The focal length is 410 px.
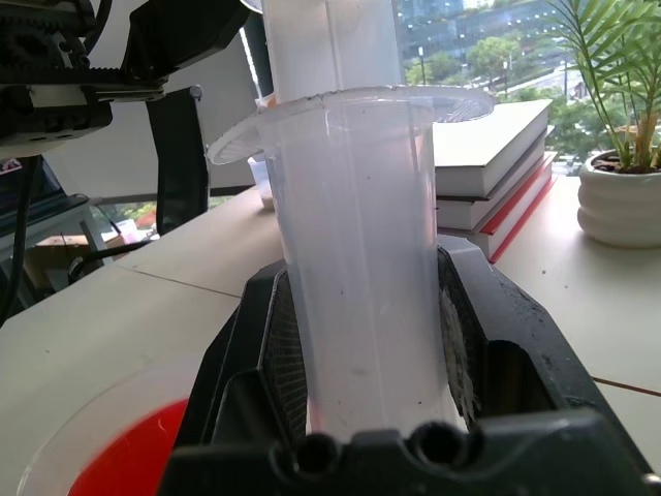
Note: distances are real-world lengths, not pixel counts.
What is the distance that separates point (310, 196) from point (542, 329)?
0.149 feet

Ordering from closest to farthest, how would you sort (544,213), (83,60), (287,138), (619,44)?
(287,138) → (83,60) → (619,44) → (544,213)

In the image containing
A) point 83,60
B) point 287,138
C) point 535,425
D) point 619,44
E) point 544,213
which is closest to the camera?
point 535,425

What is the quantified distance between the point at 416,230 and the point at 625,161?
0.389 metres

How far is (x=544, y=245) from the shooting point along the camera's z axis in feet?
1.434

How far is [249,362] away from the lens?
2.49 inches

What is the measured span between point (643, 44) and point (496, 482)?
38.2 centimetres

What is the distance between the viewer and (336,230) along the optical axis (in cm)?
7.9

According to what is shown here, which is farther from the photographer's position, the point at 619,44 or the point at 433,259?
the point at 619,44

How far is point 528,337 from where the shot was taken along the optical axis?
0.061m

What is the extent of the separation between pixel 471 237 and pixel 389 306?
34.5 centimetres

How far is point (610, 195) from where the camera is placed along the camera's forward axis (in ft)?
1.198

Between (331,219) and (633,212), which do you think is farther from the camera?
(633,212)

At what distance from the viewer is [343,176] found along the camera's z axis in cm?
7.6

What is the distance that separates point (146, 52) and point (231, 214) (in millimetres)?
586

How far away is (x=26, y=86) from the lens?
129 mm

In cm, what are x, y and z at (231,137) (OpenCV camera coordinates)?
(-2.0, -2.3, 8.5)

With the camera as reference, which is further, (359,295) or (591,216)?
(591,216)

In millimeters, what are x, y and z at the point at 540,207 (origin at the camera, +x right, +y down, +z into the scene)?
(274, -53, 517)

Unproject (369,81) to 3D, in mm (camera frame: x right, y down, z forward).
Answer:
(8, -32, 78)

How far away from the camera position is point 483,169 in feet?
1.201

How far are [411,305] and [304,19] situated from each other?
0.059 meters

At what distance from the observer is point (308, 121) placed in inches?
2.91
